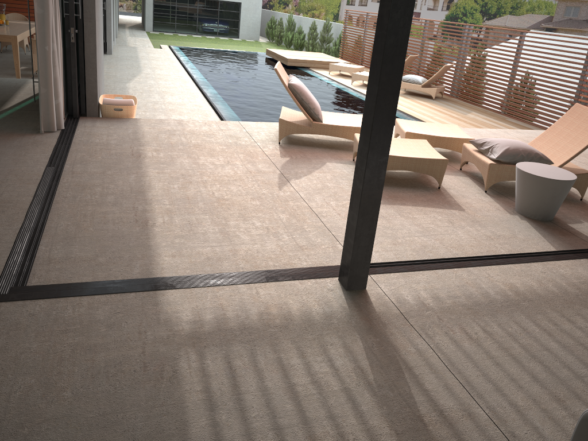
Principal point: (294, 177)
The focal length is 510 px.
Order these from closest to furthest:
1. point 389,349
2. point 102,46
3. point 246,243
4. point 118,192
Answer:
1. point 389,349
2. point 246,243
3. point 118,192
4. point 102,46

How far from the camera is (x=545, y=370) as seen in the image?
7.75ft

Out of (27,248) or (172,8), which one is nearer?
(27,248)

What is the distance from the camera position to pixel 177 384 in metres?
2.04

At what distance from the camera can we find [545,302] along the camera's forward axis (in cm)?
295

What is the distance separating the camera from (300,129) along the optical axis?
5603 millimetres

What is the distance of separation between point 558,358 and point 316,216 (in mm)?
1868

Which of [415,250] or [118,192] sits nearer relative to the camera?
[415,250]

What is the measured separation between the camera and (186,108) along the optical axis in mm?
8227

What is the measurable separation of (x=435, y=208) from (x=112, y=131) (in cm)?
344

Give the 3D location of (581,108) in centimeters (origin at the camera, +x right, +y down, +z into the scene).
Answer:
(292, -71, 514)

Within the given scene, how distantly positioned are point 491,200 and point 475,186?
36 centimetres

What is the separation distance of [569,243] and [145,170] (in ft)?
11.4

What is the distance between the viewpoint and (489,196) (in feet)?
15.4

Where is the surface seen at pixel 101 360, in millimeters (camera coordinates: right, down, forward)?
(-806, 763, 2123)

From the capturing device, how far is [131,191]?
3.93 m

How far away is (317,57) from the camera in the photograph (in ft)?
52.5

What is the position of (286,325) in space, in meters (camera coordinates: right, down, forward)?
(-0.04, 0.72, 2.49)

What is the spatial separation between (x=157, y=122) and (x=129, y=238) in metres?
3.05

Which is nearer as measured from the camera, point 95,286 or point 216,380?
point 216,380

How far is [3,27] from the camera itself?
376 inches

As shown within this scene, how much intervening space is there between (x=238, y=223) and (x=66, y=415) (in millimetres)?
1882

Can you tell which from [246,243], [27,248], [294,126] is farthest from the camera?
[294,126]
